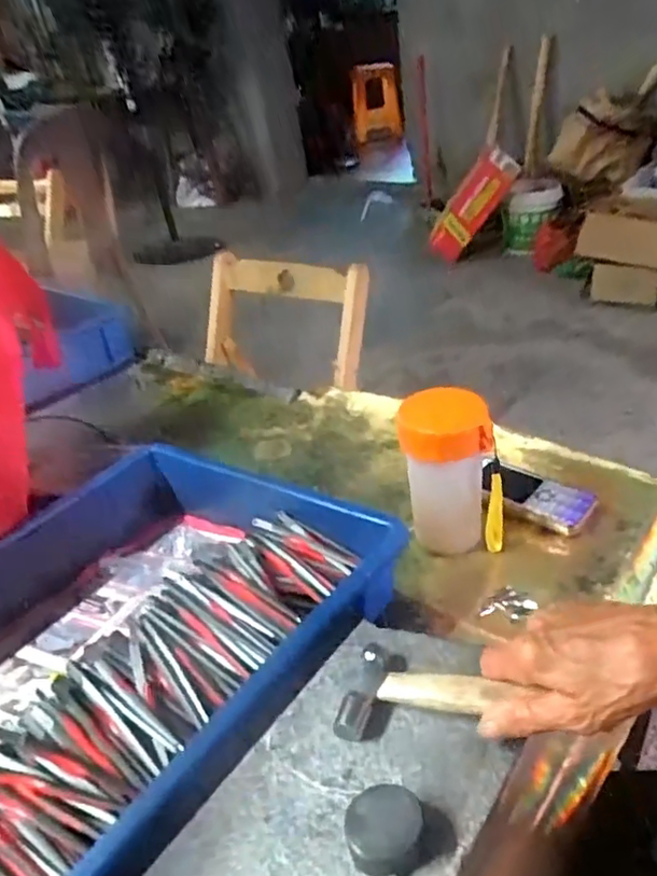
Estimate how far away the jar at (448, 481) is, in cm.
54.7
